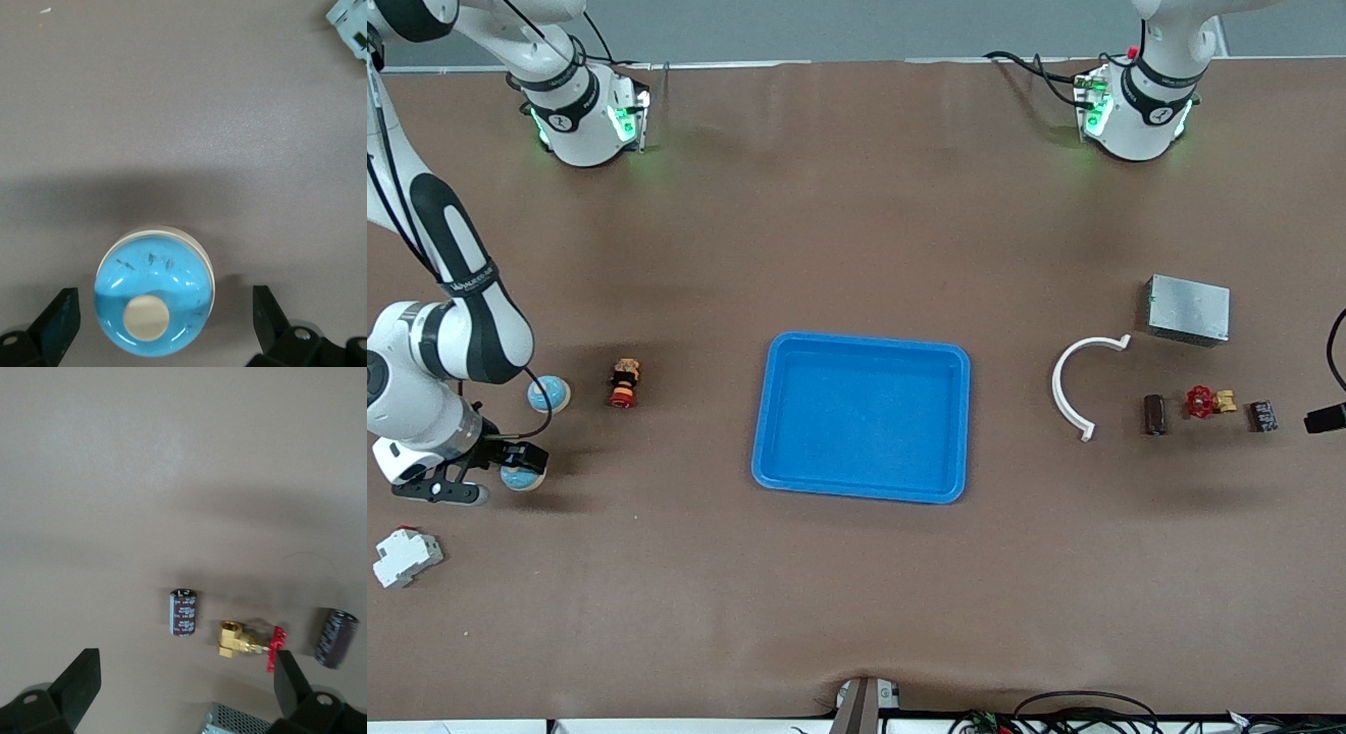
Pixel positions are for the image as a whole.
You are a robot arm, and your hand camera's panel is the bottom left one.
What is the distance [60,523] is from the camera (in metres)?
0.344

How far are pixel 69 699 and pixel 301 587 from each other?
27.7 centimetres

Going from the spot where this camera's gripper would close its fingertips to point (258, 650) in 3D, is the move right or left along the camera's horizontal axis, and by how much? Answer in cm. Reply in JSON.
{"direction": "right", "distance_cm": 8.2}

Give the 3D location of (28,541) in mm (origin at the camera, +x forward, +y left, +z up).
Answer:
(354, 177, 11)

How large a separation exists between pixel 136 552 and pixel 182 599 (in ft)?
0.248

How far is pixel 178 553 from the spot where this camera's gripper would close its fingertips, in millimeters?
184

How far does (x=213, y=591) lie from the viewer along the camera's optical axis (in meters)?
0.343

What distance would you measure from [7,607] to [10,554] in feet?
0.224

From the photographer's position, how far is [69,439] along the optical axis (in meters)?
0.322

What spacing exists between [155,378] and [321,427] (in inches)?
6.87

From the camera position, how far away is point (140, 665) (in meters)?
0.376

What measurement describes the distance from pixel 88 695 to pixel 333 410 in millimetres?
319

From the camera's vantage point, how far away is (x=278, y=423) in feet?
0.965

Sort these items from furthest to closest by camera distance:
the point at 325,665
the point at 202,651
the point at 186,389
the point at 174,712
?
the point at 174,712 > the point at 202,651 > the point at 325,665 > the point at 186,389

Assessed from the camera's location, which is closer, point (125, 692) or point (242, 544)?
point (242, 544)

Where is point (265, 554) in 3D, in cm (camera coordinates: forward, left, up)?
(32.6, -9.2, -0.5)

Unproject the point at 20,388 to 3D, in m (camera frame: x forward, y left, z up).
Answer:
(0.316, 0.165, 0.165)

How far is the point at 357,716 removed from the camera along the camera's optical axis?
0.320 feet

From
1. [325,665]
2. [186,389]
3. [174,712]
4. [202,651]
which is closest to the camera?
[186,389]

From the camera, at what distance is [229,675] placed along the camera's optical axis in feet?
1.198

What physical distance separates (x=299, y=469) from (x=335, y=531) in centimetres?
7.8

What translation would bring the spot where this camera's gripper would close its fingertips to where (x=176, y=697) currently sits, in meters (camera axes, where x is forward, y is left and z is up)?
(0.217, 0.011, -0.126)

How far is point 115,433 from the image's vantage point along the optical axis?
0.315m

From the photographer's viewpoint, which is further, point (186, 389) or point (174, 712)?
point (174, 712)

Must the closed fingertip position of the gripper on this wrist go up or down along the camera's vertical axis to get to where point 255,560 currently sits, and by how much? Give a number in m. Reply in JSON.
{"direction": "up", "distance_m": 0.052}

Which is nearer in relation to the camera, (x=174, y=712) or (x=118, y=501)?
(x=118, y=501)

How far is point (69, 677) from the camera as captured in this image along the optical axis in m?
0.124
